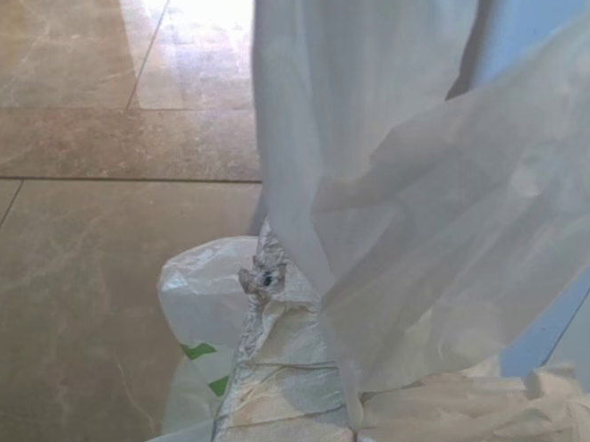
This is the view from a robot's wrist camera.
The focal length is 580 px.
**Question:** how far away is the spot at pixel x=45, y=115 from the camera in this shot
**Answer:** Around 1.292 meters

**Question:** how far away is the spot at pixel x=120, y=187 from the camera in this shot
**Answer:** Around 1.124 meters

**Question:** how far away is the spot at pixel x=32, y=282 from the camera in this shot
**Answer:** Around 0.945 meters

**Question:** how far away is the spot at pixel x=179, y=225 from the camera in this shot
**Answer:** Around 1.049 meters

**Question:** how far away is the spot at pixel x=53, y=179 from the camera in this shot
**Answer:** Around 1.137 meters

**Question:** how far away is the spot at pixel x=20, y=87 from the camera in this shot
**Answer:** Around 1.377 meters

